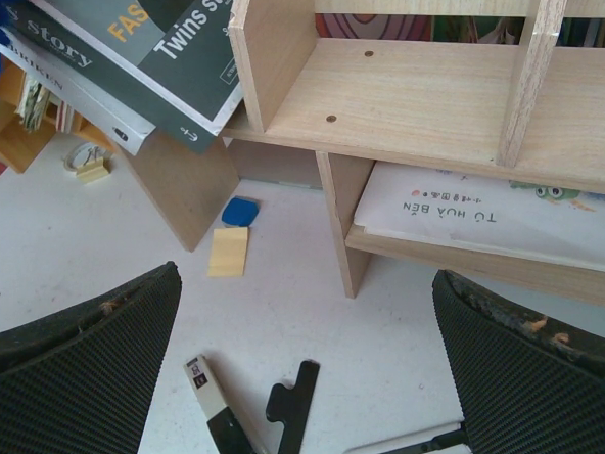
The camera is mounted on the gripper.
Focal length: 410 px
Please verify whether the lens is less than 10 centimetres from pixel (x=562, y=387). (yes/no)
yes

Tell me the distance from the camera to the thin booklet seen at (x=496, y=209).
36.8 centimetres

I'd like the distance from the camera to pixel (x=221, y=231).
58.9 centimetres

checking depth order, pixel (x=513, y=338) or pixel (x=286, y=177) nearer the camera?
pixel (x=513, y=338)

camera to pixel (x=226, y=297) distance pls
53.1 centimetres

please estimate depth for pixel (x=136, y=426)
11.5 centimetres

